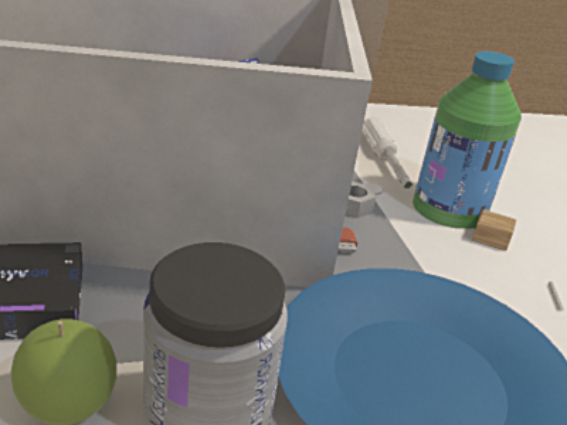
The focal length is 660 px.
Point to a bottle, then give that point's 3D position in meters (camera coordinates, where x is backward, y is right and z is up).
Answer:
(468, 145), at (-0.559, 0.151, 0.056)

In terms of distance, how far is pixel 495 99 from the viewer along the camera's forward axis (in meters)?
0.548

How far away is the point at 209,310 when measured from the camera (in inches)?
12.61

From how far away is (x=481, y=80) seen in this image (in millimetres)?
551

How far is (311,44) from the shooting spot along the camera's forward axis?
658 millimetres

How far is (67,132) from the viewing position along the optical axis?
43.6cm

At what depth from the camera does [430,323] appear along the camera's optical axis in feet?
1.583

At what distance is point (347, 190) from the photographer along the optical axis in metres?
0.459

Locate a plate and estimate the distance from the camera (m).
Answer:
[433, 386], 0.434 m

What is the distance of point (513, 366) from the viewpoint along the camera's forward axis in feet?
1.482

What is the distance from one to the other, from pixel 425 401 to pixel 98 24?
18.50 inches

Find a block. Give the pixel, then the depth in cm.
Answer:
(495,230), 57.4 cm

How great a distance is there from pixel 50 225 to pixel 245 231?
0.147 meters

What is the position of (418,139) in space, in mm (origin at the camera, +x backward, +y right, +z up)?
(-747, 149, 81)

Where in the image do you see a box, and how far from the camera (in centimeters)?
(9, 291), 42.4 centimeters

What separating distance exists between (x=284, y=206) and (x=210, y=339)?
169mm

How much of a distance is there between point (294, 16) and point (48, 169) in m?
0.305

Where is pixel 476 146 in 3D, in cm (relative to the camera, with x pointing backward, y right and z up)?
(-55.8, 15.7, 5.4)
